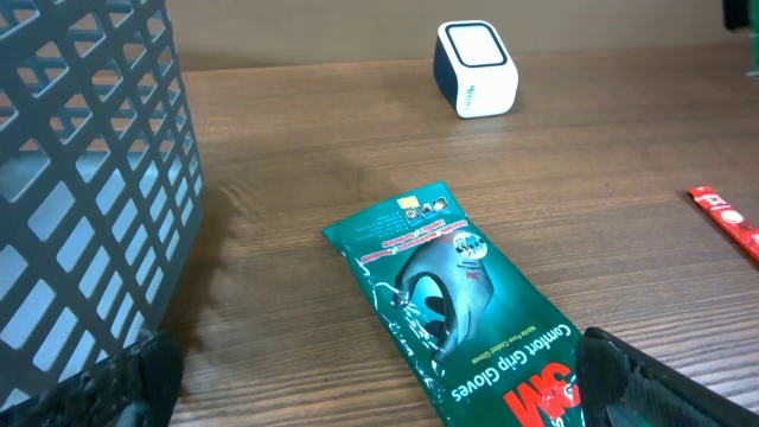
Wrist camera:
Find the offset of the grey basket at (101,173) from the fingertip point, expressed in the gripper frame. Measure in cm.
=> 14.1cm left, then 0.6cm up, then 11.1cm forward.
Can you tell me the distance from the gripper's fingers to the packet at (486,339) in cm?
=> 21.8cm.
